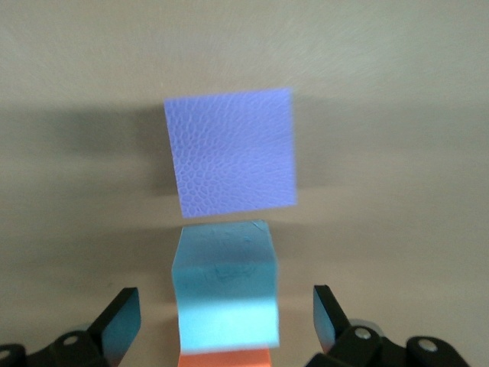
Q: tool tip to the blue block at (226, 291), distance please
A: 1.1 cm
